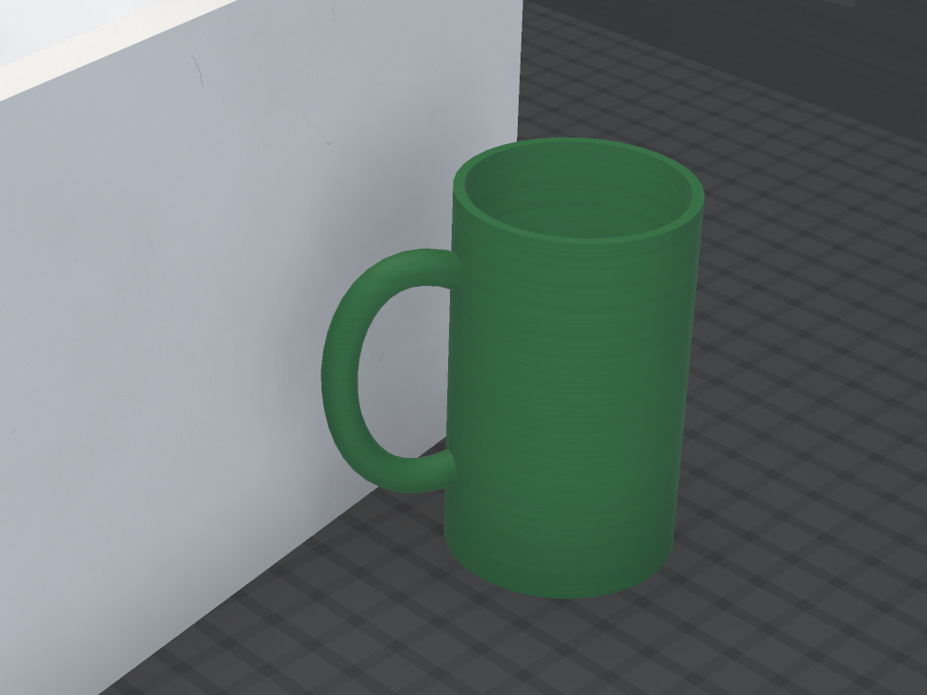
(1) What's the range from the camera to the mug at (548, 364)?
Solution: Approx. 22.0 inches.
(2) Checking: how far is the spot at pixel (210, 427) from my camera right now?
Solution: Approx. 22.0 inches.
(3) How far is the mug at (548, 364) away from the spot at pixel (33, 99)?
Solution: Approx. 6.3 inches.
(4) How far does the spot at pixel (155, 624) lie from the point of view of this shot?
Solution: Approx. 22.2 inches.
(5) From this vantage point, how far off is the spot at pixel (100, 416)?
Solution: Approx. 20.4 inches.
